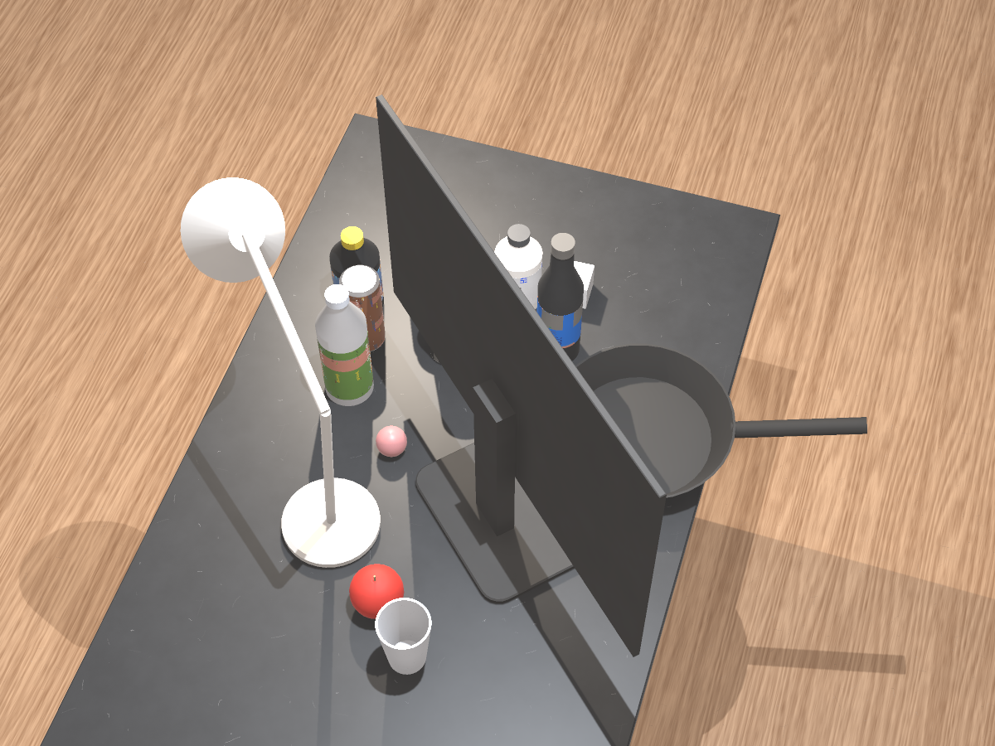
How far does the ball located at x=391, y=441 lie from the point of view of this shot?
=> approximately 2.09 meters
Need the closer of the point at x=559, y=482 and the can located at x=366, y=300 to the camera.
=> the point at x=559, y=482
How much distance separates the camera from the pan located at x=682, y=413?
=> approximately 2.15 meters
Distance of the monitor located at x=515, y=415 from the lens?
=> approximately 1.83 meters
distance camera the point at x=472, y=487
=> approximately 2.08 meters
